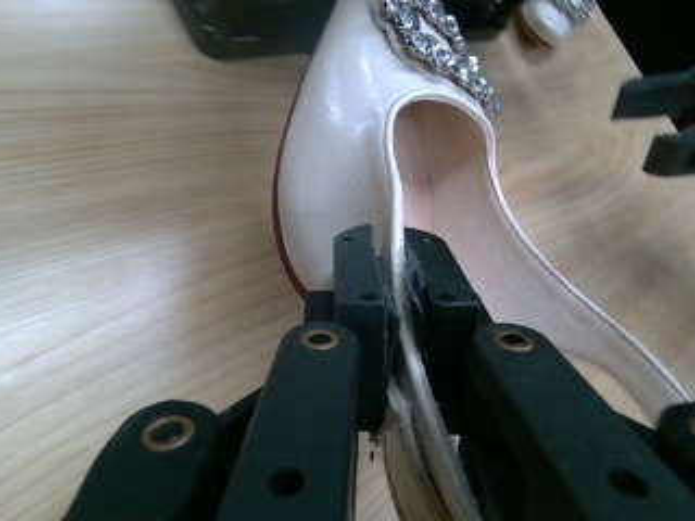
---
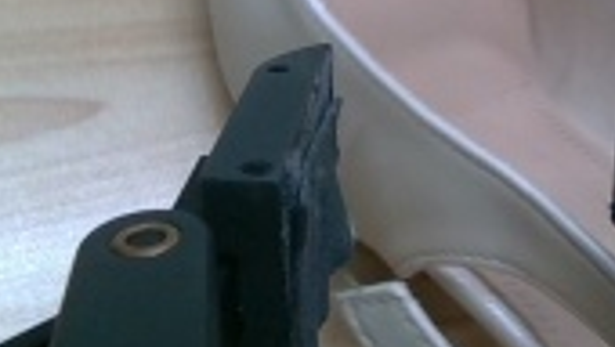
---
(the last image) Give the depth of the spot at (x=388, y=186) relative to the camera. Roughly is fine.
0.13 m

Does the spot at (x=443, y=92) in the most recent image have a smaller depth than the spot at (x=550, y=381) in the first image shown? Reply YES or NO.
NO

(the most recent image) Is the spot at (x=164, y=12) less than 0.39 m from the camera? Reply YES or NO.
YES

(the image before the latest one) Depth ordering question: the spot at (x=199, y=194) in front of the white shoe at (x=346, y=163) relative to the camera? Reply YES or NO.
NO

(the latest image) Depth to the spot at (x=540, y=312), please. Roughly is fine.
0.17 m

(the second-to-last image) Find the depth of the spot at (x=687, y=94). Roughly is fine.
0.28 m

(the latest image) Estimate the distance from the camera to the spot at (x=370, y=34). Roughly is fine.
0.18 m

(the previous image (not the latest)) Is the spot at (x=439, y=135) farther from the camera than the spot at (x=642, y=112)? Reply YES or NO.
NO

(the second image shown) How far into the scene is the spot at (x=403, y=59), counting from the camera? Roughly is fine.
0.18 m

